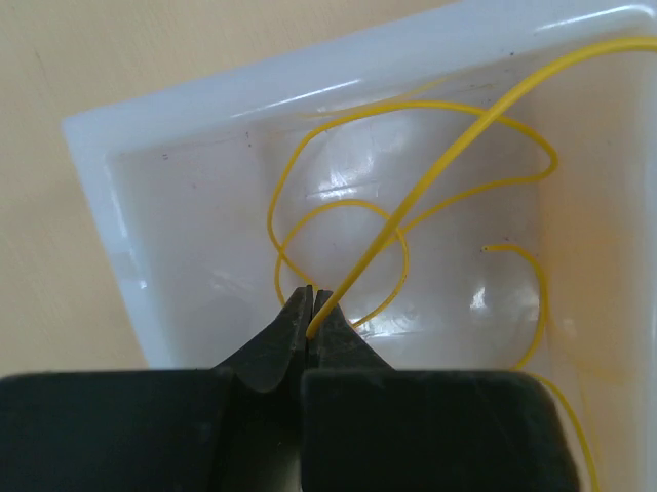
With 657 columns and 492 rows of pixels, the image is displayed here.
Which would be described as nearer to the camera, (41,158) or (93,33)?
(93,33)

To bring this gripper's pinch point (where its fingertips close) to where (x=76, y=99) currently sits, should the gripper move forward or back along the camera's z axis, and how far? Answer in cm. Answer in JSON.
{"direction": "forward", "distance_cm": 2.3}

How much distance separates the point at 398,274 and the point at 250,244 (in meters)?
0.06

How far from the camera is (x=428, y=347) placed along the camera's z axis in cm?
16.7

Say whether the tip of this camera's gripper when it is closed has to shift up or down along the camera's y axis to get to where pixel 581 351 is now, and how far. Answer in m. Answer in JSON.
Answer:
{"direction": "down", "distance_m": 0.023}

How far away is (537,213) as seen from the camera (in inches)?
5.57

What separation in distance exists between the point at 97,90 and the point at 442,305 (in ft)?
0.56

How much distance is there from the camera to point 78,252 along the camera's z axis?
0.20 m

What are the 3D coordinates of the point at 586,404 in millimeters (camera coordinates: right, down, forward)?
(106, 64, 165)

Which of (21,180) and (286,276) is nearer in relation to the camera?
(286,276)

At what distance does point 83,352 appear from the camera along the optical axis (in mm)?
222

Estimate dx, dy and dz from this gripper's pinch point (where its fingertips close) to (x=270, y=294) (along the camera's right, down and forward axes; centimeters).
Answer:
(-2.1, 0.3, 3.0)

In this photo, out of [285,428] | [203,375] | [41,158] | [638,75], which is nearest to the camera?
[203,375]

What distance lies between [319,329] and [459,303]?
7.9 cm

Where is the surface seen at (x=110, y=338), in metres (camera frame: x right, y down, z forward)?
(-0.119, 0.047, 0.214)

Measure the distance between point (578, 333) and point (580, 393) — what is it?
0.03 meters

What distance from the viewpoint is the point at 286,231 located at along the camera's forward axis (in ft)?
0.55

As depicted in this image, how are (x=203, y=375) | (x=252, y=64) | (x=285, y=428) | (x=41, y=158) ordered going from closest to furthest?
(x=203, y=375), (x=285, y=428), (x=252, y=64), (x=41, y=158)

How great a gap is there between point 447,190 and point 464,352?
0.222ft

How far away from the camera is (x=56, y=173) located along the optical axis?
0.616 ft

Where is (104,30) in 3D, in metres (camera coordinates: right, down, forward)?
(-0.092, -0.089, 0.160)

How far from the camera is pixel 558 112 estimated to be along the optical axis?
129 mm

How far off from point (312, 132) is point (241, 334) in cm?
10.0

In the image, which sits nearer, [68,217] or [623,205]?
[623,205]

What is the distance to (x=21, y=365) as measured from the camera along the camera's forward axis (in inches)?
9.41

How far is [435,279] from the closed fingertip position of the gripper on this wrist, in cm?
4.7

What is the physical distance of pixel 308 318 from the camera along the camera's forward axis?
0.361ft
